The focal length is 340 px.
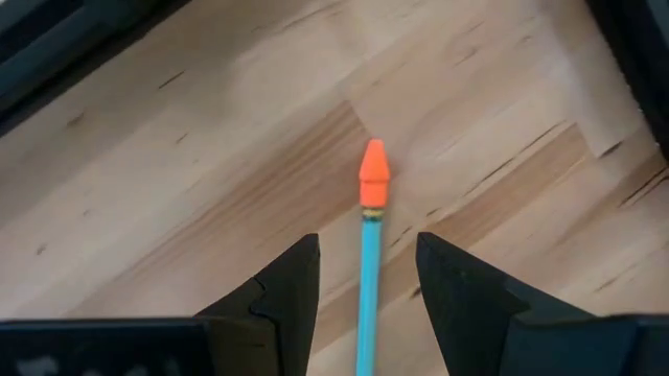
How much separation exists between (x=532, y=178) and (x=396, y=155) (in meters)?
0.06

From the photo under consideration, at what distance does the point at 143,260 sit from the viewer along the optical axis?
139 millimetres

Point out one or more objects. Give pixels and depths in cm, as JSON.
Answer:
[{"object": "thin teal pencil", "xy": [368, 251], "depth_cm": 14.2}]

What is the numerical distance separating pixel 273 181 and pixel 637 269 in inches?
6.89

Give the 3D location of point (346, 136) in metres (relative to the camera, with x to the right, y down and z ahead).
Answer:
(0.003, -0.022, 0.140)

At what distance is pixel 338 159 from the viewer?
5.57 inches

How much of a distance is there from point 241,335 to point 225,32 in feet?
0.40

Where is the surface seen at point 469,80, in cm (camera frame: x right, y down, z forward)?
(5.4, -4.6, 14.2)

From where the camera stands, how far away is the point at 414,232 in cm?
14.9

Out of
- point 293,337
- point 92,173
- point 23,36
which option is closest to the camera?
point 293,337

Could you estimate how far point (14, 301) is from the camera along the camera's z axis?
0.14m

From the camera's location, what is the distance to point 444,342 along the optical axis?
8.6 cm

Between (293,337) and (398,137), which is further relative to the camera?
(398,137)

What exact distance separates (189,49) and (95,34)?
1.18 inches

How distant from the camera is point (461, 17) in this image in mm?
138

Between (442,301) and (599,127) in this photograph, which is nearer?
(442,301)

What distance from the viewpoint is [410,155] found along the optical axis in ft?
0.47

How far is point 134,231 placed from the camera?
13.7 cm
